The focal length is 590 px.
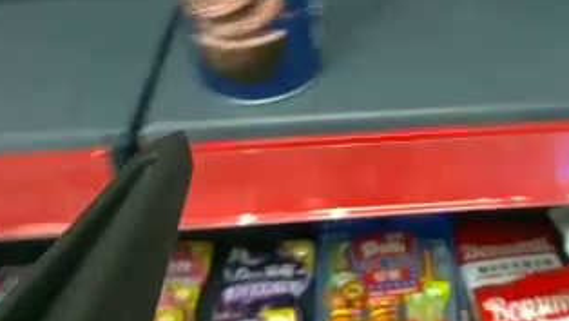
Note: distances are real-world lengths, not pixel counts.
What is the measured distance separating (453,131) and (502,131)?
2.2 cm

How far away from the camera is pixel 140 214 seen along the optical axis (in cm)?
10.4

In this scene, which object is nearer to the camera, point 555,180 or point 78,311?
point 78,311

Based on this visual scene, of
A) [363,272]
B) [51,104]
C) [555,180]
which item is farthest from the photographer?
[363,272]

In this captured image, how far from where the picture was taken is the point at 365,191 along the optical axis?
27.3cm

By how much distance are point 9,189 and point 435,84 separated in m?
0.205

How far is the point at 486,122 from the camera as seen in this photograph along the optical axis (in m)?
0.265

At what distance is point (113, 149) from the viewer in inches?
11.23

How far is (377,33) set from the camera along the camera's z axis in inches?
12.82

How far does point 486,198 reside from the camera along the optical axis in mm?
268

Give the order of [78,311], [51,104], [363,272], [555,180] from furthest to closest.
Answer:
[363,272], [51,104], [555,180], [78,311]

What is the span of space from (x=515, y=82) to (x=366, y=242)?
1.360ft

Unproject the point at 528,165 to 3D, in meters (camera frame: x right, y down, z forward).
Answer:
(0.112, 0.003, 0.261)

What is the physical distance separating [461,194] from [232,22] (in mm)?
128

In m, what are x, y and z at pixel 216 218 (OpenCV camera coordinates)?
(-0.031, 0.028, 0.284)

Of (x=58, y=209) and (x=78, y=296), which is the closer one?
(x=78, y=296)

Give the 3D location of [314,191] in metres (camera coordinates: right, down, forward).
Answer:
(0.014, 0.015, 0.275)

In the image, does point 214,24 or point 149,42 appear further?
point 149,42

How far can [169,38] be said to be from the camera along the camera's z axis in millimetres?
348

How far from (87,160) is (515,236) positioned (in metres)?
0.532

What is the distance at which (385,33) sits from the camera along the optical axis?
325mm

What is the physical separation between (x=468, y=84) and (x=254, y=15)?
10.7cm

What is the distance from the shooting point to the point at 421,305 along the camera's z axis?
0.610 m
